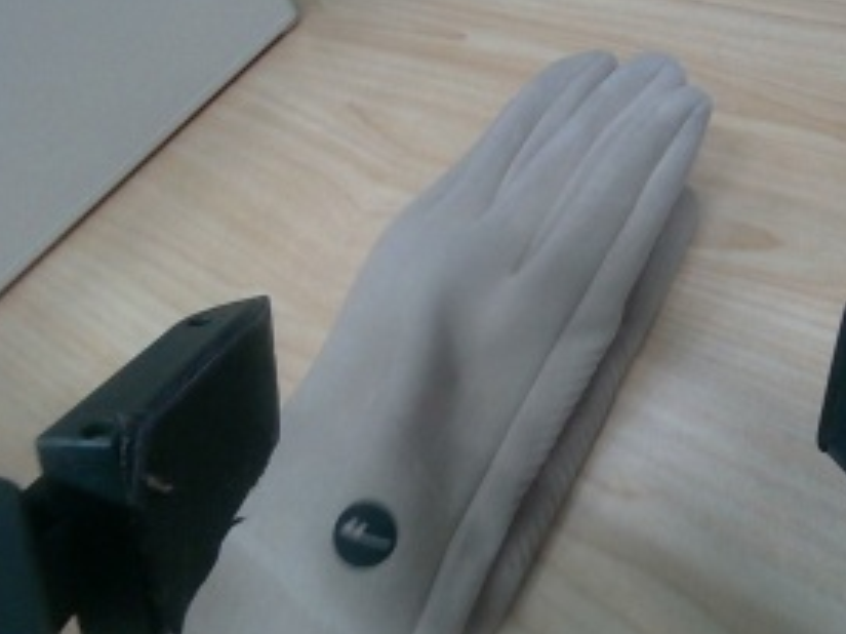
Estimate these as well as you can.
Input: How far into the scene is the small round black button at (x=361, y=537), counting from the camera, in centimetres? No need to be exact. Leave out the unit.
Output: 16
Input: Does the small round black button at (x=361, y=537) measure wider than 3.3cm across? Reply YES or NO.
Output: NO
